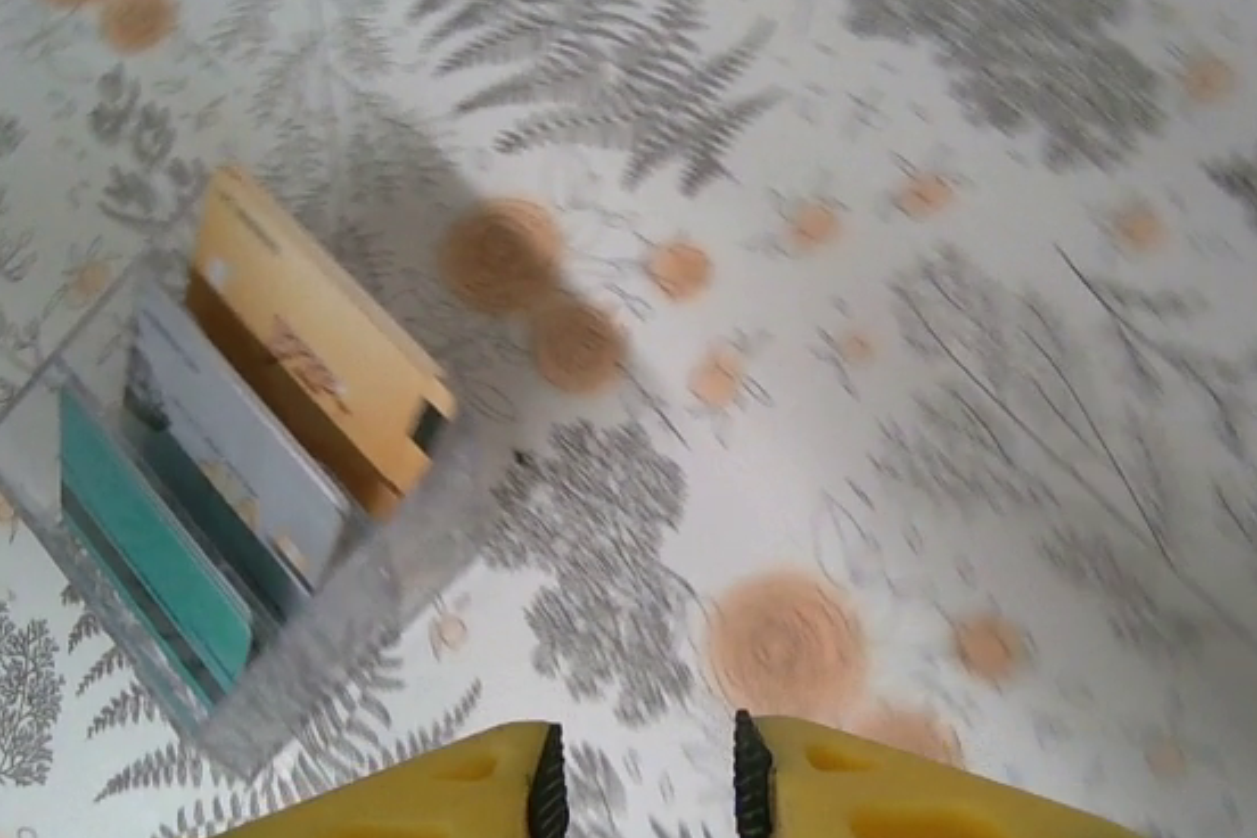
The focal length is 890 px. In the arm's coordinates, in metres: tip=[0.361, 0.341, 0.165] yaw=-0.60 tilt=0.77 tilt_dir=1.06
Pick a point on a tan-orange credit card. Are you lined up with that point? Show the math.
Tan-orange credit card: pixel (347, 381)
Where the gripper would land, going straight down: (694, 735)
Gap right in the picture ≈ -0.078 m
Gap up in the picture ≈ 0.082 m
Picture right, in the arm's axes = (cos(yaw), sin(yaw)) = (cos(-0.60), sin(-0.60)) = (0.825, -0.565)
Picture up, in the arm's axes = (-sin(yaw), cos(yaw)) = (0.565, 0.825)
Move = gap right · picture right + gap up · picture up = -0.078 · (0.825, -0.565) + 0.082 · (0.565, 0.825) = (-0.018, 0.112) m
Target = tip + move = (0.361, 0.341) + (-0.018, 0.112) = (0.343, 0.453) m
Length of the move = √((-0.018)² + 0.112²) = 0.113 m
Lined up (within 0.02 m)? 0.113 ≥ 0.02, so no
